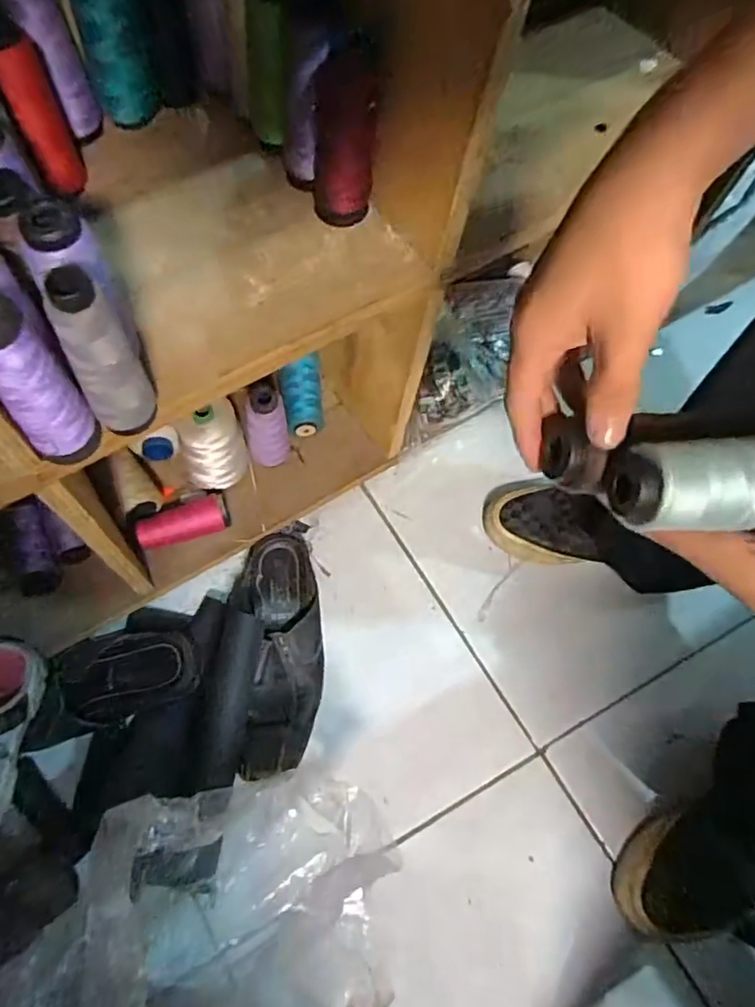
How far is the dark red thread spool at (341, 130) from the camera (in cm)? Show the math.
Edges: (349, 36), (340, 228)
Physical span ≈ 13.9 cm
Span in the image = √((349 - 340)² + (228 - 36)²) = 192 px
Focal length ≈ 570 px
Depth = focal length · physical span / span in the image = 570 · 13.9 / 192 = 41.3 cm
